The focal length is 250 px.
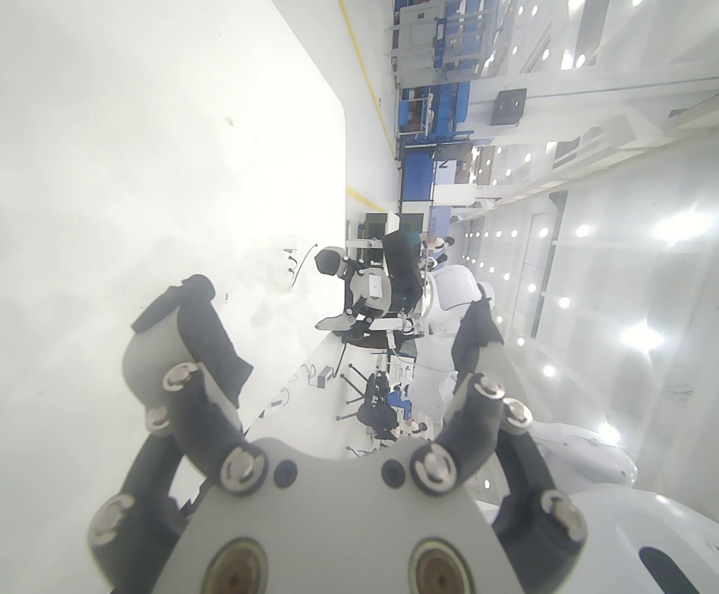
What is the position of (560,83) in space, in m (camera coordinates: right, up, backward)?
(3.492, 3.425, -4.064)

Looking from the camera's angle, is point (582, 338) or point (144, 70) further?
point (582, 338)

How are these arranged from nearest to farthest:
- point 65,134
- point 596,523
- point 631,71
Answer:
point 65,134
point 596,523
point 631,71

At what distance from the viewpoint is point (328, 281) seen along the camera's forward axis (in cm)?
66.7

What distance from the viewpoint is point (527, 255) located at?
18.477 feet

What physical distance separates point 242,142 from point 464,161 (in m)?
6.424

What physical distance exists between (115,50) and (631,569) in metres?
0.648

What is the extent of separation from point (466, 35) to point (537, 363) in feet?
19.209

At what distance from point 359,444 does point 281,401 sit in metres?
2.977

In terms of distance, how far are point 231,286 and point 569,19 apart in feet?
22.563

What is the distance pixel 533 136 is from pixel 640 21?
1617 millimetres

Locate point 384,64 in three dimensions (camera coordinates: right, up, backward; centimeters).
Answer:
(59.4, 352.4, -383.6)

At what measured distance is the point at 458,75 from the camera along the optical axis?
4.369 m

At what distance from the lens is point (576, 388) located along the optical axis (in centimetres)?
423.0

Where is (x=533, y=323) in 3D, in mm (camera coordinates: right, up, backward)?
(4007, -611, -5334)

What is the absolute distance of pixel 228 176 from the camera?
307 mm

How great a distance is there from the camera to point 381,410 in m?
3.534

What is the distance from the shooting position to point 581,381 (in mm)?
4186

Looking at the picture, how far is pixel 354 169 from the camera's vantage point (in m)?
2.931

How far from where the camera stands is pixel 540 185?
200.63 inches

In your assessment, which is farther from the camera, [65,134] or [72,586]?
[72,586]

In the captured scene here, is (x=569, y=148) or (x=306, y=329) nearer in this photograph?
(x=306, y=329)

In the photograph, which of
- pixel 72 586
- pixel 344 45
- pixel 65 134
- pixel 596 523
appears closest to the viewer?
pixel 65 134
